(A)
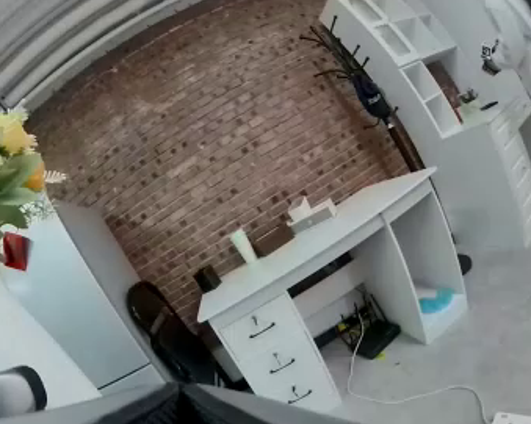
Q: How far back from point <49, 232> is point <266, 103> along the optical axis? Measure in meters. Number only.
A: 0.962
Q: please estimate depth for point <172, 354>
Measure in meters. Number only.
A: 0.847
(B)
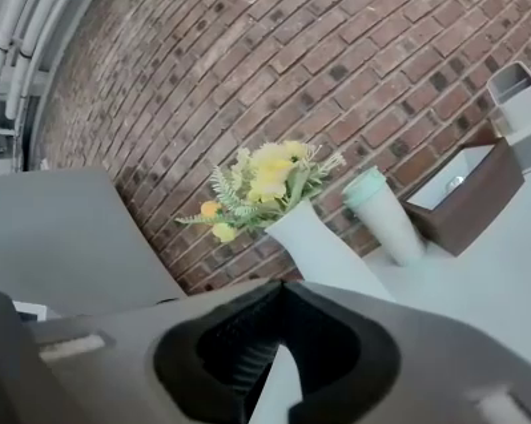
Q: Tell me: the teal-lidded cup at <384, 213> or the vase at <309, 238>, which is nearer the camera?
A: vase
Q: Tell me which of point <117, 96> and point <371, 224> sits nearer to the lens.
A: point <371, 224>
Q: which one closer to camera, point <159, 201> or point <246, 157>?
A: point <246, 157>
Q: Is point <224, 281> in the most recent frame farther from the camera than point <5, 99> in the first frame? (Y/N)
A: N.
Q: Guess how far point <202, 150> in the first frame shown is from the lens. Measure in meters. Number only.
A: 1.496
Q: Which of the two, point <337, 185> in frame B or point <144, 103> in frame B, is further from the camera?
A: point <144, 103> in frame B
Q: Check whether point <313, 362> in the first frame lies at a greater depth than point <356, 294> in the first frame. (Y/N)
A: N.
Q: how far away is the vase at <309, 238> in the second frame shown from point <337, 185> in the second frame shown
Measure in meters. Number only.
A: 0.267
